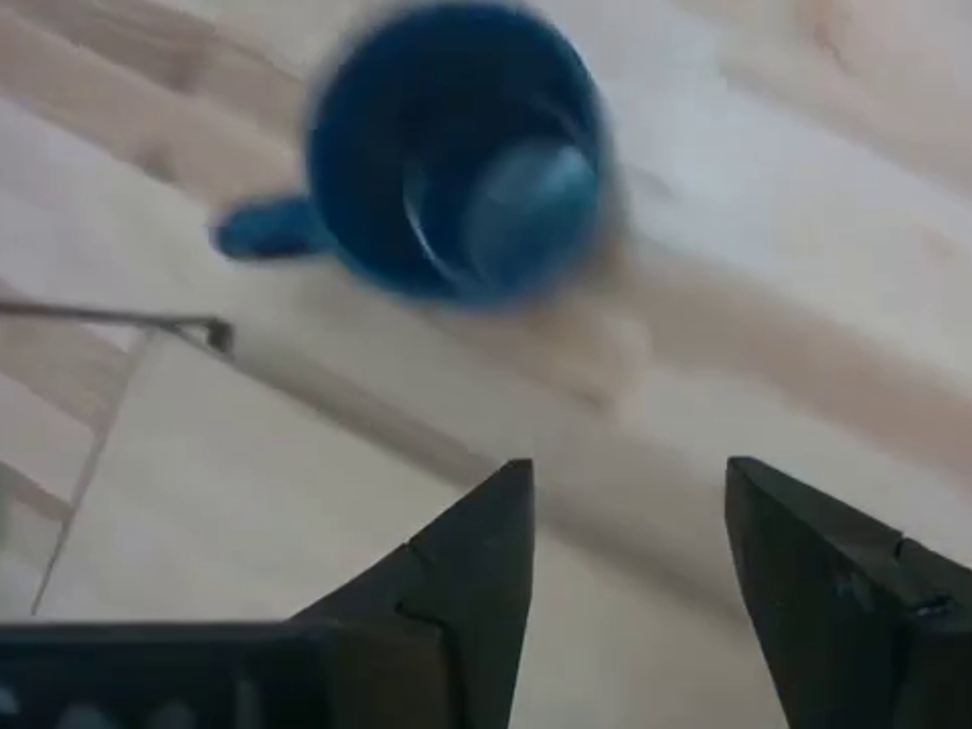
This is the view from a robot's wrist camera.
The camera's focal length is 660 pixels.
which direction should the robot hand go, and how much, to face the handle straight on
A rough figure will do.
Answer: 12cm left, 2cm up
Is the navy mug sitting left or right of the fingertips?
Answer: left
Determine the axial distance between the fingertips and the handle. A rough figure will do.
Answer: 15cm
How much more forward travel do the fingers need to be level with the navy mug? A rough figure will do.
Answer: 21cm
